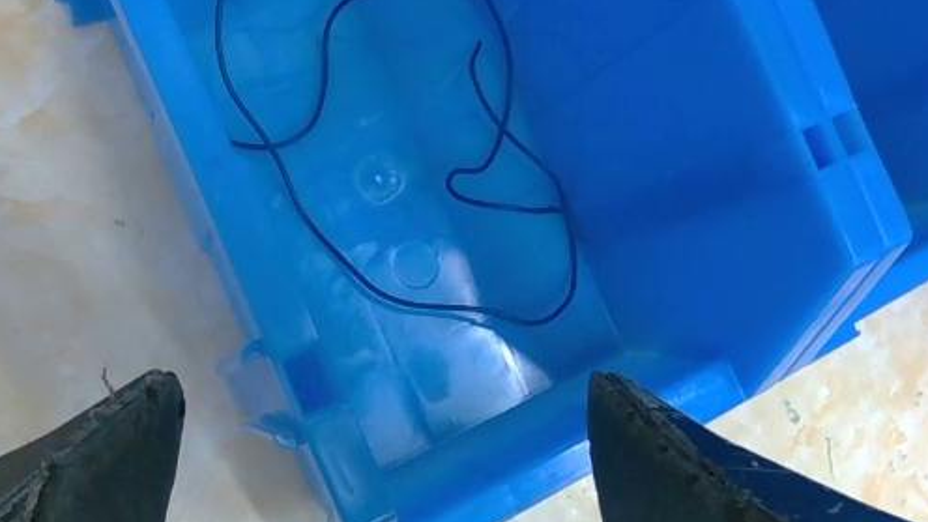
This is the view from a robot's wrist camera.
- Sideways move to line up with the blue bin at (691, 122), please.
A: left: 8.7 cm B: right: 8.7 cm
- B
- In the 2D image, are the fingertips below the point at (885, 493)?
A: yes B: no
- B
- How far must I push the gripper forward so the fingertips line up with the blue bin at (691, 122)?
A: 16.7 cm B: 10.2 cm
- B
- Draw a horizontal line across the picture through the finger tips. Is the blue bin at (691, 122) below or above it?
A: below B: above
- B
